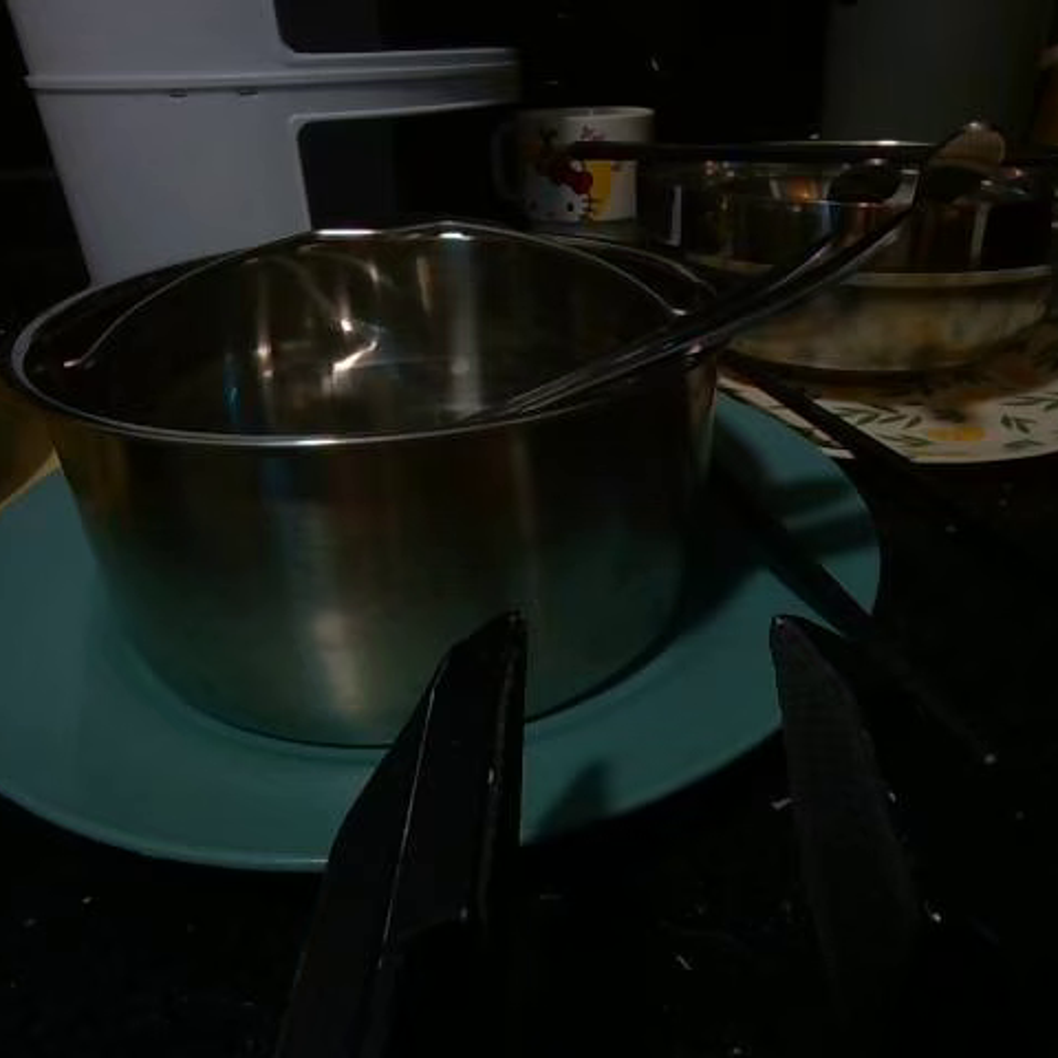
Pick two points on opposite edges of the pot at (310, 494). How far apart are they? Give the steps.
Physical size ≈ 11.9 cm
Edges: (88, 534), (711, 423)
Size in pixels = √((711 - 88)² + (534 - 423)²) = 633 px
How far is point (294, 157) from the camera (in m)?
0.38
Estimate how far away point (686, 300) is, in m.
0.22
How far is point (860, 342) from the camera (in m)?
0.31
